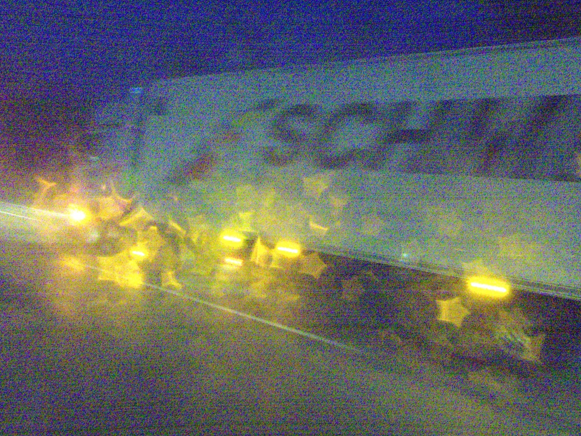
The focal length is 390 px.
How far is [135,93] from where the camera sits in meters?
9.11

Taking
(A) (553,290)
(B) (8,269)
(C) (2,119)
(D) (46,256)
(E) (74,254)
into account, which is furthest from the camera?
(C) (2,119)

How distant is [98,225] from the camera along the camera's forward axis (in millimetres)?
9680

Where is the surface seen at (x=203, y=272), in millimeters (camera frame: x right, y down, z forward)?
(-1678, 1018, 7713)

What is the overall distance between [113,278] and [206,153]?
290cm

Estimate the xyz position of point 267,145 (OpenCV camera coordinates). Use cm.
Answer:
(-40, -122, 698)

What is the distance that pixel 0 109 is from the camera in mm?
64973

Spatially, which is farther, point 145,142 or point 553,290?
point 145,142

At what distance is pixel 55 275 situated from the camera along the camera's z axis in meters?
7.06

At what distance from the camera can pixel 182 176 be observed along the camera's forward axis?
816 cm

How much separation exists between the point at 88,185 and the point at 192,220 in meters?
3.72

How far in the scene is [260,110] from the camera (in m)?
7.14

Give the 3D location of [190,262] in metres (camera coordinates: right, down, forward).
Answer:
(-1.96, 0.83, 7.85)

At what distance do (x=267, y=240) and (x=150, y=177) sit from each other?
3531mm

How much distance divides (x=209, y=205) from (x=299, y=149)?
7.21 feet

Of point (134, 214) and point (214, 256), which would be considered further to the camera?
point (134, 214)

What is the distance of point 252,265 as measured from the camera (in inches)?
276

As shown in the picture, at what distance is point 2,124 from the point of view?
65.2 meters

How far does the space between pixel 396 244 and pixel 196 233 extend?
3.97 m

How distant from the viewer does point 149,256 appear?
811 cm

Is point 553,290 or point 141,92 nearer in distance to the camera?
point 553,290

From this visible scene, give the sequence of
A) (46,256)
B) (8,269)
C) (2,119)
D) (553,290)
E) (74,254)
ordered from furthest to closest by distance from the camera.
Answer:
1. (2,119)
2. (74,254)
3. (46,256)
4. (8,269)
5. (553,290)

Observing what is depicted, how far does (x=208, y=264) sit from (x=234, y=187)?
145 cm
